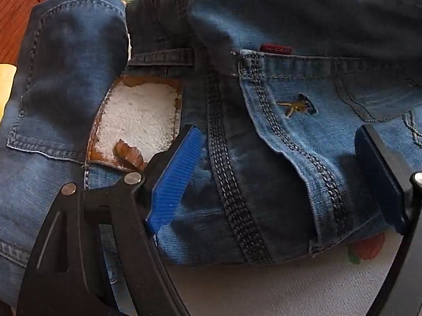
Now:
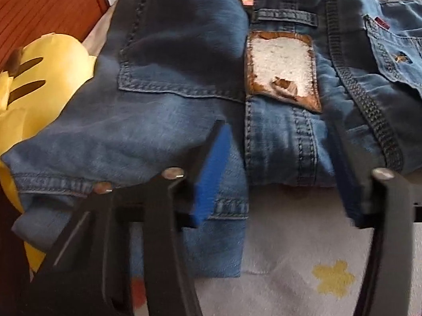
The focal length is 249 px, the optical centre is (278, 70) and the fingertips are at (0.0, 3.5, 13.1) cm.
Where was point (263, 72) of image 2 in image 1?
[109, 133]
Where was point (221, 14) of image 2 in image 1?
[84, 60]
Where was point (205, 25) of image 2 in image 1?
[70, 74]
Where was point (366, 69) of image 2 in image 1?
[243, 122]
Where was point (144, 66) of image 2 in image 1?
[30, 118]
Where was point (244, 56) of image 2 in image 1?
[97, 112]
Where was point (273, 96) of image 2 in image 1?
[111, 166]
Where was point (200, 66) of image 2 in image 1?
[64, 122]
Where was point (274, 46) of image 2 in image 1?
[135, 95]
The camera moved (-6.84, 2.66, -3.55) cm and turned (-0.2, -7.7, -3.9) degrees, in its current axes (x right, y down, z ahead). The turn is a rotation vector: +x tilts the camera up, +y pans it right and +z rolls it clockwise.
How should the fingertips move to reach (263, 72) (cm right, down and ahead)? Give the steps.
Match in image 1: (109, 133)
Lens distortion: too large to triangulate
Depth ~ 15.6 cm
Right of the camera = (x - centre x) * depth / focal length = (263 - 278) * 15.6 / 249 = -0.9 cm
Down from the camera = (y - centre y) * depth / focal length = (72 - 70) * 15.6 / 249 = 0.1 cm
From the fingertips = (right, down, depth) - fingertips = (-0.9, 0.1, 15.6) - (0.0, 3.5, 13.1) = (-0.9, -3.4, 2.5) cm
Between the fingers? no
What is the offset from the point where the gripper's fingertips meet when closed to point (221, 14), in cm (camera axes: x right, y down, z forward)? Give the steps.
Match in image 1: (84, 60)
Lens distortion: too large to triangulate
Depth ~ 18.4 cm
Right of the camera ~ -4.4 cm
Down from the camera ~ -4.2 cm
From the fingertips = (right, down, depth) - fingertips = (-4.4, -4.2, 18.4) - (0.0, 3.5, 13.1) = (-4.4, -7.7, 5.3) cm
Between the fingers? no
